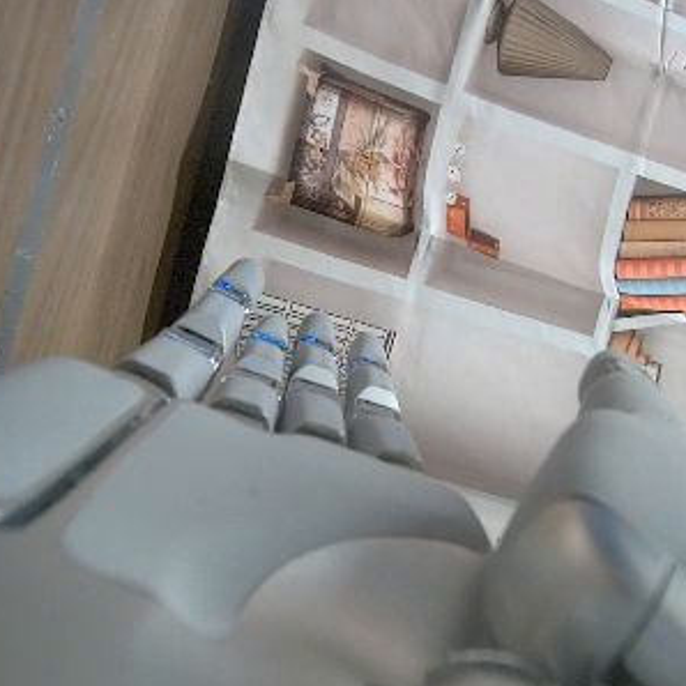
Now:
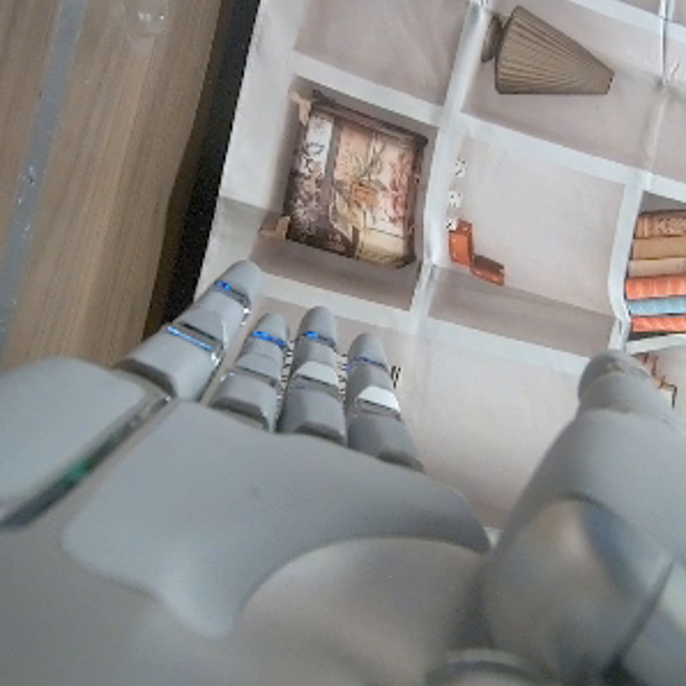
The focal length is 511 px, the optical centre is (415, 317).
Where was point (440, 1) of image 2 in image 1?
out of view
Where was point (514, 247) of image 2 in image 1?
[510, 223]
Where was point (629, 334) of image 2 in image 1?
[617, 312]
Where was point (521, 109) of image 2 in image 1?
[522, 91]
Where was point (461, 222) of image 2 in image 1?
[460, 196]
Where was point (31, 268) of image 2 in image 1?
[56, 205]
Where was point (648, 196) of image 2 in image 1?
[641, 181]
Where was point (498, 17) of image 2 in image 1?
[502, 0]
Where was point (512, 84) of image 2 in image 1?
[513, 65]
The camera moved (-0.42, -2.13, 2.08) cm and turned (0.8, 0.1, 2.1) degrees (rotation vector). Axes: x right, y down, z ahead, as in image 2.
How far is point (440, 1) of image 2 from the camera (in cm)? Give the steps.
In image 1: out of view, so can't triangulate
Estimated depth: about 47.8 cm
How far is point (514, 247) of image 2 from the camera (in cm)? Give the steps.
In image 1: (510, 223)
Lens distortion: small, but non-square pixels can throw off triangulation
Estimated depth: about 49.7 cm
